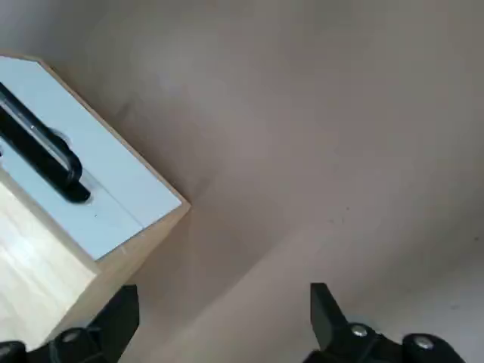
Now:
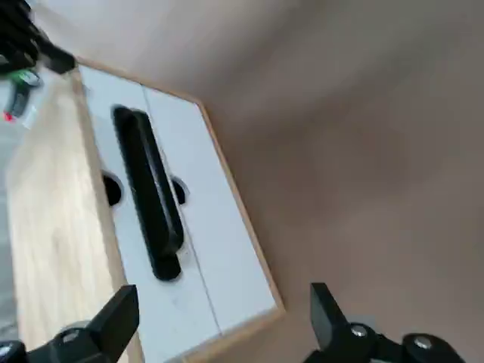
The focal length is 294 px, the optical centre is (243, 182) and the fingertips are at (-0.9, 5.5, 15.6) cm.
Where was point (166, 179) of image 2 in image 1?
[42, 124]
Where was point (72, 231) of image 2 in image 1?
out of view
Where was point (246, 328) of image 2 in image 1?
[164, 221]
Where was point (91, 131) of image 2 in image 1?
out of view
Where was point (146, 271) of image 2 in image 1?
[58, 199]
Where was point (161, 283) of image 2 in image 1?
[75, 205]
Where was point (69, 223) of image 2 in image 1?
out of view
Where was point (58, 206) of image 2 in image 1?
out of view
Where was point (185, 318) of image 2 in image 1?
[109, 223]
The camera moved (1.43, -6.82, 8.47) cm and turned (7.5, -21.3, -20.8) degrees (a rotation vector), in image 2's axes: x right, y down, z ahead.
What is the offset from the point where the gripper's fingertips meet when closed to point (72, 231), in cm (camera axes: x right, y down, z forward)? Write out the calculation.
In image 1: out of view, so can't triangulate
Depth by eye ≈ 28.6 cm
Right of the camera = (x - centre x) · depth / focal length = (72 - 243) · 28.6 / 294 = -16.6 cm
Down from the camera = (y - centre y) · depth / focal length = (231 - 182) · 28.6 / 294 = 4.8 cm
From the fingertips = (right, down, depth) - fingertips = (-16.6, 4.8, 28.6) - (-0.9, 5.5, 15.6) = (-15.7, -0.7, 13.0) cm
Would closing now pinch that exact spot? no
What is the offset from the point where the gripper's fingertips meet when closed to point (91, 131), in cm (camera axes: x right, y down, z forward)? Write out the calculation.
In image 1: out of view, so can't triangulate
Depth by eye ≈ 29.6 cm
Right of the camera = (x - centre x) · depth / focal length = (91 - 243) · 29.6 / 294 = -15.3 cm
Down from the camera = (y - centre y) · depth / focal length = (131 - 182) · 29.6 / 294 = -5.1 cm
From the fingertips = (right, down, depth) - fingertips = (-15.3, -5.1, 29.6) - (-0.9, 5.5, 15.6) = (-14.4, -10.6, 14.0) cm
Would closing now pinch that exact spot? no
